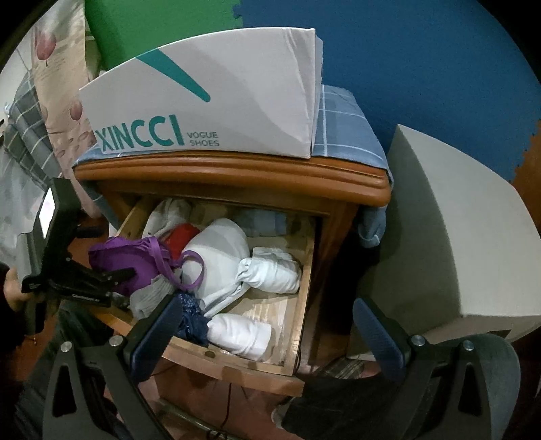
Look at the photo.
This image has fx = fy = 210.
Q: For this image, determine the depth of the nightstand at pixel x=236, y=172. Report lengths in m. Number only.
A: 0.189
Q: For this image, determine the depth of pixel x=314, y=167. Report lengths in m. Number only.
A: 0.176
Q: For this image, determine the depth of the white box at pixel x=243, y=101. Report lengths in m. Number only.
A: 0.140
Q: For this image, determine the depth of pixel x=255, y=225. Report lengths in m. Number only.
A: 0.374
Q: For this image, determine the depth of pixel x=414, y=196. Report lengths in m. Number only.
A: 0.261
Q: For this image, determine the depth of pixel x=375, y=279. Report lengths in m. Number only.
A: 0.370
